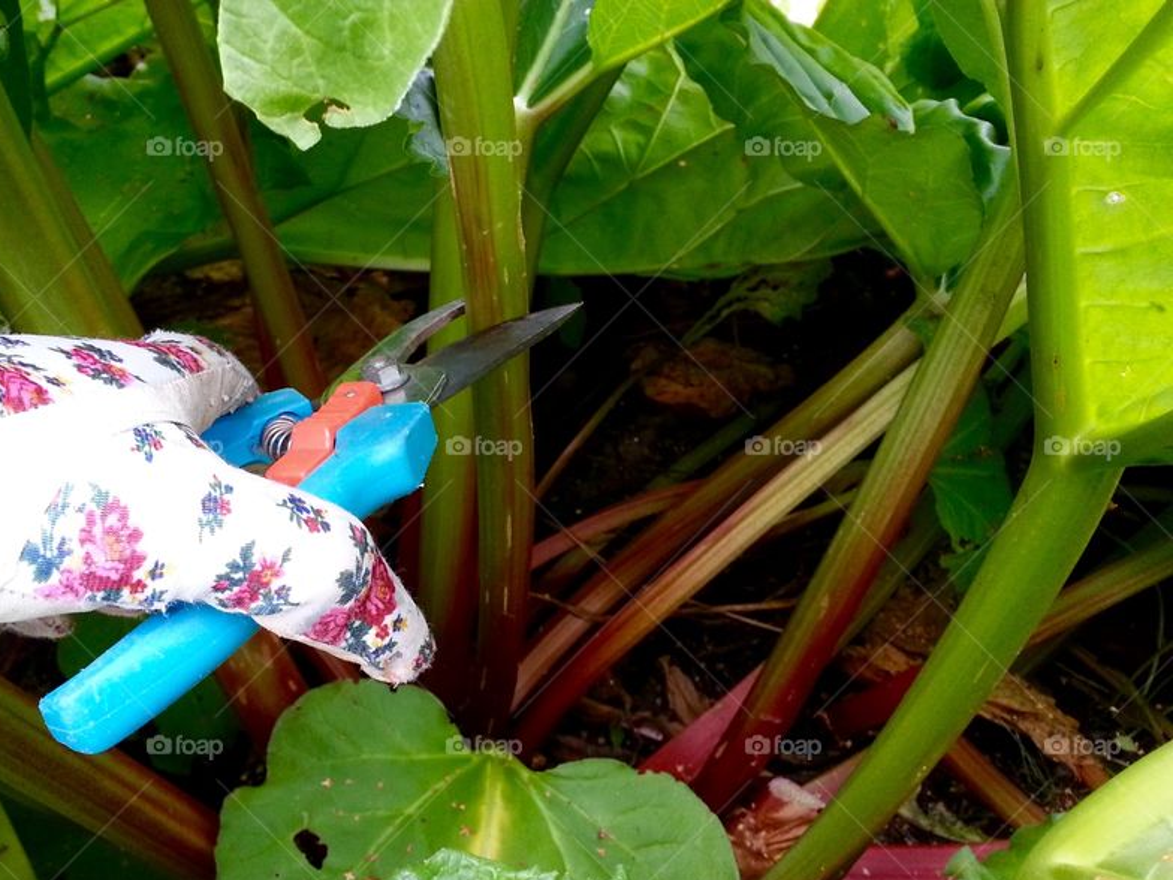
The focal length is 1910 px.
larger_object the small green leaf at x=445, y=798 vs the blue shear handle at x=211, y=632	The small green leaf.
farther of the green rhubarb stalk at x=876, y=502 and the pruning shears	The green rhubarb stalk.
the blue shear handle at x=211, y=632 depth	47 cm.
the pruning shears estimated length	18 cm.
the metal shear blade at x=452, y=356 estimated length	6 cm.
